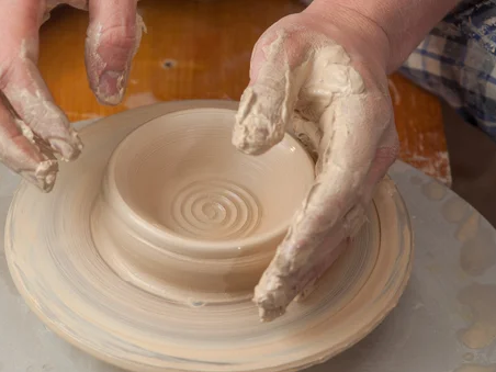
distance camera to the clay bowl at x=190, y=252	608 millimetres
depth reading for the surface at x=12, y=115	633 millimetres
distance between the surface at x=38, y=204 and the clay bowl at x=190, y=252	108 millimetres
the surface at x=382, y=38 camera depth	695 millimetres
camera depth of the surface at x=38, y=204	663 millimetres
